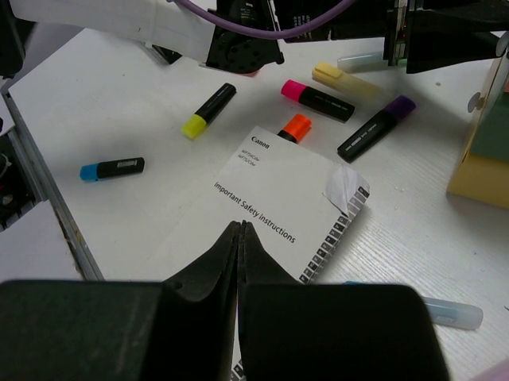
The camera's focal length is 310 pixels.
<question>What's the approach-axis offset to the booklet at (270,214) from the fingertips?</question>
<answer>125 millimetres</answer>
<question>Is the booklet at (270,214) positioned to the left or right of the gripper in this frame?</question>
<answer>right</answer>
